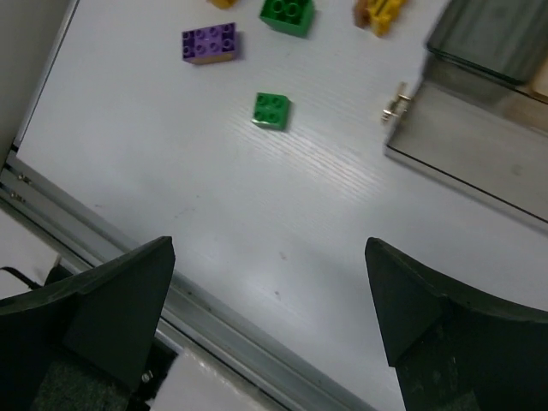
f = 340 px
### Side of the green lego at pixel column 288, row 16 with respect to the end effector: left or right?
[A] left [B] right
B

### need to line the fingers up with the purple brick at pixel column 208, row 44, which way, left or right?
[A] right [B] left
B

### How far off is the yellow lego at pixel column 379, row 21 from the hand's fingertips?
[A] 18 inches [B] 54 inches [C] 10 inches [D] 31 inches
C

